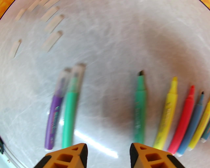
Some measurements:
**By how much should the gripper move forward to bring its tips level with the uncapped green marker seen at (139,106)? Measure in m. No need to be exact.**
0.06

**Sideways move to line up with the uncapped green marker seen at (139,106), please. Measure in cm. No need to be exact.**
4 to the right

